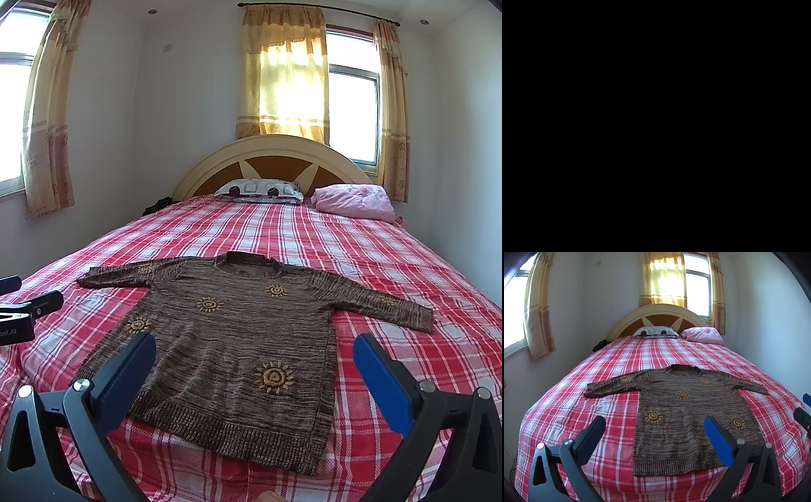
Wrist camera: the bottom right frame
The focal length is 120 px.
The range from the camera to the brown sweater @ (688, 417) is 0.31 m.
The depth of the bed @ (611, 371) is 0.62 m.
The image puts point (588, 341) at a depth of 1.81 m.
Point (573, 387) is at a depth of 0.47 m.
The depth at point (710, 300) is 1.51 m.
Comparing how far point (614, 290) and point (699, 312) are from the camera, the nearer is point (614, 290).
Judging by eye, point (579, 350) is 1.64 m from the camera.
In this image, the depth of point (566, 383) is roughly 0.51 m.
